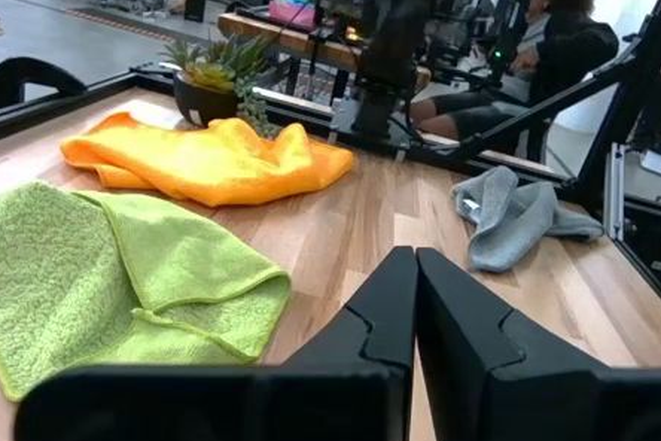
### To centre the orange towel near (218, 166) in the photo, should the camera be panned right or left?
left

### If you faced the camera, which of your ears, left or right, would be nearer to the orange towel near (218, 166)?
right

